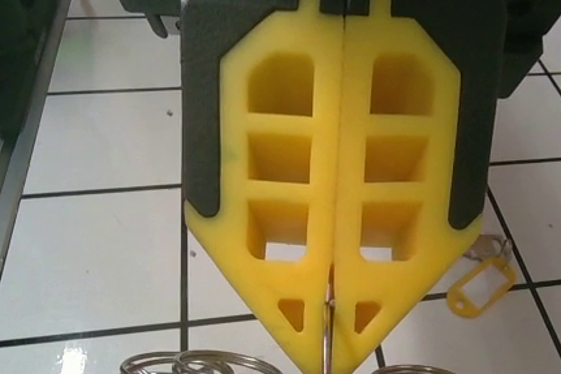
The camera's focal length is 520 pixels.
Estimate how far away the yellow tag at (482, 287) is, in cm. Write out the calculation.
Physical span ≈ 2.2 cm
Endpoints: (470, 273), (494, 302)
Span in pixels = √((494 - 470)² + (302 - 273)²) = 38 px
Distance from the camera = focal length · physical span / span in pixels = 520 · 2.2 / 38 = 30.1 cm
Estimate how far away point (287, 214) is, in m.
0.091
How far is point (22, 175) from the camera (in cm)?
32.4
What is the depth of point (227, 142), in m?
0.085
